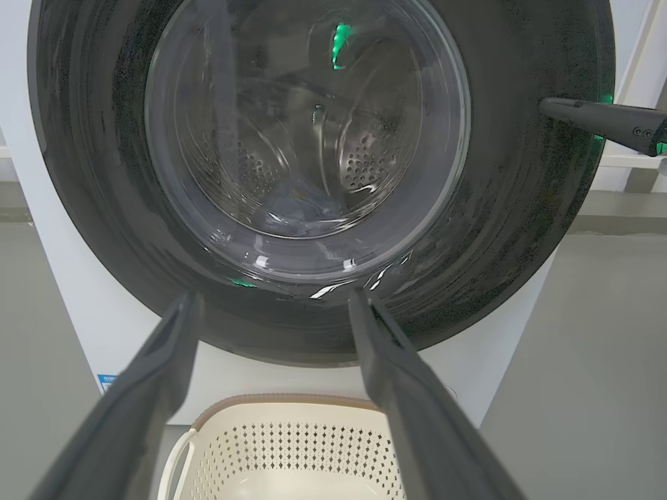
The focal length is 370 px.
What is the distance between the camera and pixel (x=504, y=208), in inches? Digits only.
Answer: 13.7
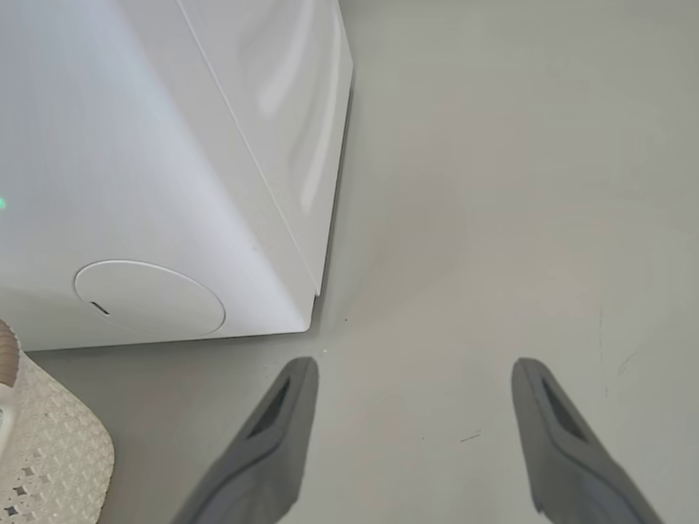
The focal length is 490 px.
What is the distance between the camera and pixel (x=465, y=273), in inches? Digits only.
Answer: 16.3
